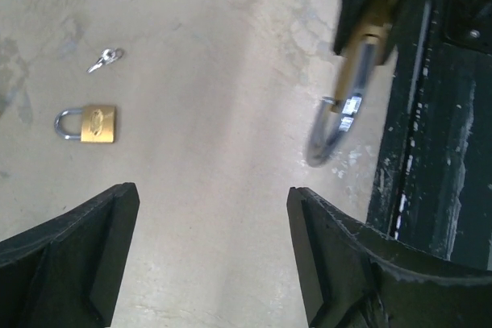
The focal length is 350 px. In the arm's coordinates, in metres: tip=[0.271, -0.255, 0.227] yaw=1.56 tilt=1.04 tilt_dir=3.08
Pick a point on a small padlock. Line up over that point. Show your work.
Small padlock: pixel (97, 128)
Where the gripper would land: (202, 201)
Error right in the picture ≈ -0.105 m
Error up in the picture ≈ 0.070 m
Picture right, in the arm's axes = (cos(yaw), sin(yaw)) = (cos(1.56), sin(1.56)) = (0.011, 1.000)
Picture up, in the arm's axes = (-sin(yaw), cos(yaw)) = (-1.000, 0.011)
Move = error right · picture right + error up · picture up = -0.105 · (0.011, 1.000) + 0.070 · (-1.000, 0.011) = (-0.071, -0.104) m
Target = tip + move = (0.271, -0.255) + (-0.071, -0.104) = (0.200, -0.359) m
Distance to move = √((-0.071)² + (-0.104)²) = 0.126 m
Lined up to begin with (within 0.02 m)? 0.126 ≥ 0.02, so no
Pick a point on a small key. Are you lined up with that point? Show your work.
Small key: pixel (112, 54)
Where the gripper would land: (202, 201)
Error right in the picture ≈ -0.098 m
Error up in the picture ≈ 0.151 m
Picture right, in the arm's axes = (cos(yaw), sin(yaw)) = (cos(1.56), sin(1.56)) = (0.011, 1.000)
Picture up, in the arm's axes = (-sin(yaw), cos(yaw)) = (-1.000, 0.011)
Move = error right · picture right + error up · picture up = -0.098 · (0.011, 1.000) + 0.151 · (-1.000, 0.011) = (-0.152, -0.096) m
Target = tip + move = (0.271, -0.255) + (-0.152, -0.096) = (0.119, -0.351) m
Distance to move = √((-0.152)² + (-0.096)²) = 0.180 m
Lined up (within 0.02 m)? 0.180 ≥ 0.02, so no
